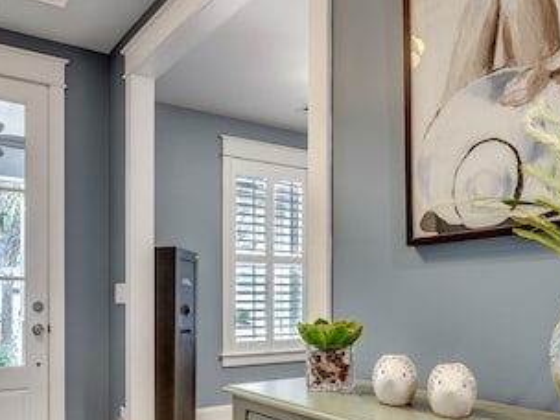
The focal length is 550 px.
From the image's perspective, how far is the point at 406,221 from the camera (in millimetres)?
1538

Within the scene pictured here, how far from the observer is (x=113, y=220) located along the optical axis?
3.31 meters

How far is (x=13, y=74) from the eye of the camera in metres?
3.07

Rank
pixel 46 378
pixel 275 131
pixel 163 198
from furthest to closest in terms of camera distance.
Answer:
1. pixel 275 131
2. pixel 163 198
3. pixel 46 378

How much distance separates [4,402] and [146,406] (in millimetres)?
799

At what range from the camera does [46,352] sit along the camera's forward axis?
117 inches

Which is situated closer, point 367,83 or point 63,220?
point 367,83

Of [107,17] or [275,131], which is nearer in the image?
[107,17]

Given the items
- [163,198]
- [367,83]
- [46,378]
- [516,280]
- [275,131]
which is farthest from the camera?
[275,131]

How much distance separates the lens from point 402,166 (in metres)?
1.57

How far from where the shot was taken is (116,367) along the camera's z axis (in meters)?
3.14

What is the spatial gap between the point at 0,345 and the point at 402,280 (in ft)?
7.73

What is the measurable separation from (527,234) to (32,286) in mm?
2691

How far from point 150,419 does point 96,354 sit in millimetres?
547

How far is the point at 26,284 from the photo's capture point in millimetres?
2946

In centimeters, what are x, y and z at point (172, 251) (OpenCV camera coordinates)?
(-70, 27, 344)

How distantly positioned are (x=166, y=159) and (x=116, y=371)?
1.82 m

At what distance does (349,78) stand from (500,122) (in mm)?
531

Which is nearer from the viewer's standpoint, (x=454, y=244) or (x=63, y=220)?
(x=454, y=244)

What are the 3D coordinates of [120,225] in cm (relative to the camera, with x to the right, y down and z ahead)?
(-96, 10, 319)

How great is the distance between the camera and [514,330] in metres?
1.26

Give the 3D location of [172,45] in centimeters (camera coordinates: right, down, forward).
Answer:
(-56, -83, 285)

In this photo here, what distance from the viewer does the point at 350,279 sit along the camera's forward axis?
1.67 metres
